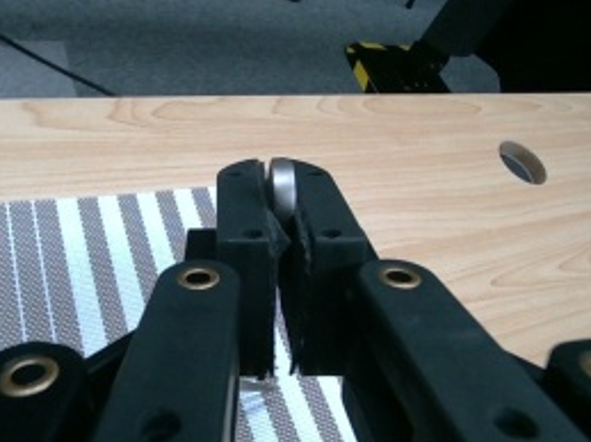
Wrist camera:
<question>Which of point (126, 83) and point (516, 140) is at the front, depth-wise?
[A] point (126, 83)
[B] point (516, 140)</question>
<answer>B</answer>
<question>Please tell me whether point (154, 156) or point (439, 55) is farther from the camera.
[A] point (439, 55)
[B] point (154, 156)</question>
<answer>A</answer>
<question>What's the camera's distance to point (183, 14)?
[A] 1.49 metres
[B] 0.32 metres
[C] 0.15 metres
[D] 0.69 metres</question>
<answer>A</answer>
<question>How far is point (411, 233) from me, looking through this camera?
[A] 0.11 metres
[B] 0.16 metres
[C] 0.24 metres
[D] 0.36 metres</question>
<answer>D</answer>
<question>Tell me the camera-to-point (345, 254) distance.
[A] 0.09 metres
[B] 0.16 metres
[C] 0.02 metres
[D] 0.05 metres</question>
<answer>A</answer>
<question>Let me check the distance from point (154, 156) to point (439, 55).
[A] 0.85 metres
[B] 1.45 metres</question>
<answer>B</answer>
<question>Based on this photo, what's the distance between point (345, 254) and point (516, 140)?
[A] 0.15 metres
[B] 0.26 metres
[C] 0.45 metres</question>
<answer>C</answer>
